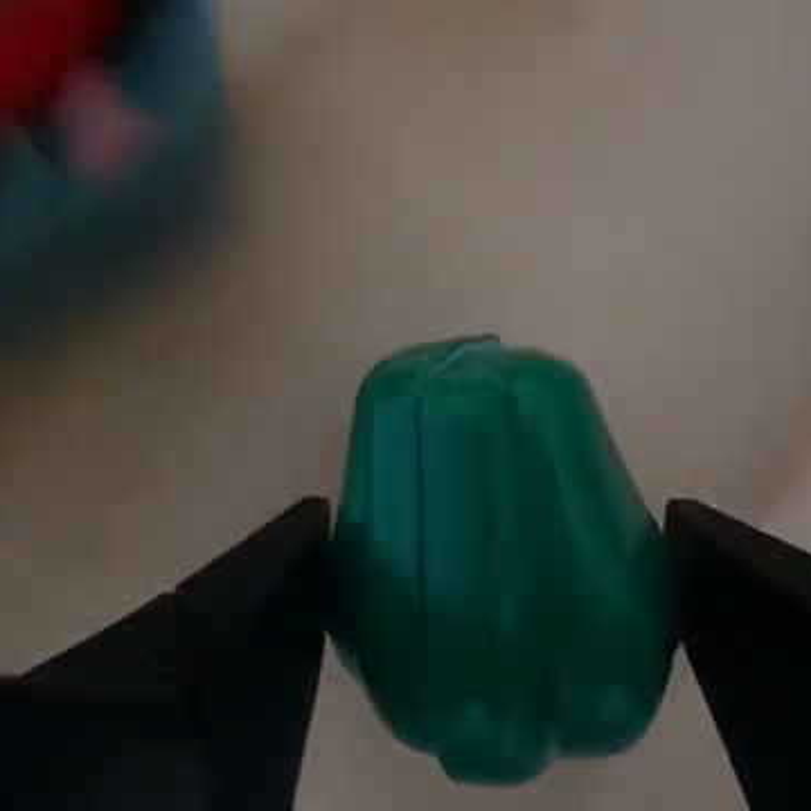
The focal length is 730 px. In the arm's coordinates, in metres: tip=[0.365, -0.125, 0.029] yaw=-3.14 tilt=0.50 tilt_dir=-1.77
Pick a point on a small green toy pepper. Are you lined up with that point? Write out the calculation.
Small green toy pepper: pixel (494, 553)
Going straight down, the gripper lands at: (500, 539)
Offset right in the picture ≈ -0.006 m
Offset up in the picture ≈ -0.001 m
Picture right, in the arm's axes = (cos(yaw), sin(yaw)) = (cos(-3.14), sin(-3.14)) = (-1.000, -0.002)
Picture up, in the arm's axes = (-sin(yaw), cos(yaw)) = (0.002, -1.000)
Move = offset right * picture right + offset up * picture up = -0.006 * (-1.000, -0.002) + (-0.001) * (0.002, -1.000) = (0.006, 0.001) m
Goal = tip + move = (0.365, -0.125) + (0.006, 0.001) = (0.371, -0.124) m
Distance to move = sqrt(0.006^2 + 0.001^2) = 0.006 m
Lined up (within 0.02 m)? 0.006 < 0.02, so yes
